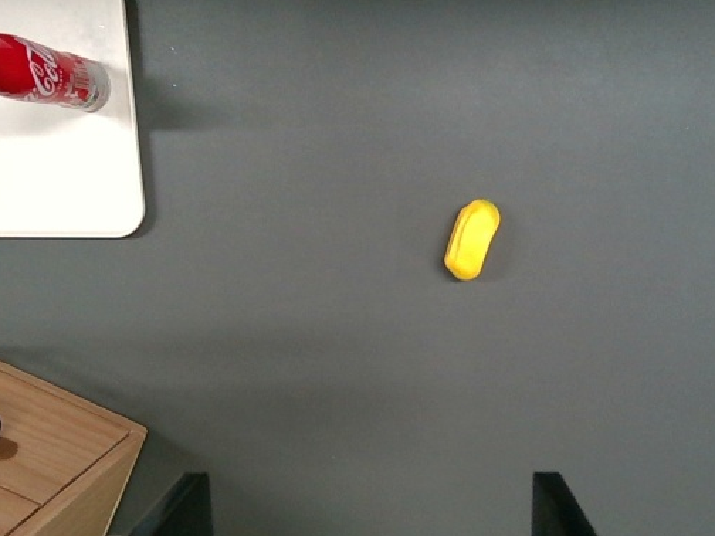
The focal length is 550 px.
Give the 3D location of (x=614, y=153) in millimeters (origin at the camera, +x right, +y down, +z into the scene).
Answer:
(267, -119, 553)

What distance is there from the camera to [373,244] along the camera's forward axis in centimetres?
59.6

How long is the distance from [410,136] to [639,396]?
0.39 m

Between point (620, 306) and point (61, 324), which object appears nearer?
point (620, 306)

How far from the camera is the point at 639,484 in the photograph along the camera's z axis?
24.10 inches

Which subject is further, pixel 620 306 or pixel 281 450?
pixel 281 450

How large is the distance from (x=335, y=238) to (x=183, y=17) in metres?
0.27

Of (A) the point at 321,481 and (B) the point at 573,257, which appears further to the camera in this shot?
(A) the point at 321,481

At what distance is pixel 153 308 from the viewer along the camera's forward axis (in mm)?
636

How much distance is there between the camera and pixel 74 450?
57.7 centimetres

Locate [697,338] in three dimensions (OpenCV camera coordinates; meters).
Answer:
(0.378, 0.078, 0.575)

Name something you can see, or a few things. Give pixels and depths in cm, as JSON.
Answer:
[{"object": "cabinet", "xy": [39, 478], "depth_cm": 52.5}, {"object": "tray", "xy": [65, 180], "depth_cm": 61.9}, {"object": "bottle", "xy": [27, 73], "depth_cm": 48.6}]

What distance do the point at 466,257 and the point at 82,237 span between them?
42.1 cm

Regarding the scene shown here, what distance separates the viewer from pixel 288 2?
563mm

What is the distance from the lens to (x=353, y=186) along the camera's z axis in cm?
58.8

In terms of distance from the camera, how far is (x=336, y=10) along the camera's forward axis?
0.56m

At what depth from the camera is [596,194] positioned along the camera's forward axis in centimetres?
56.1

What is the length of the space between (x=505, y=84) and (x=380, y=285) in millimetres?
246
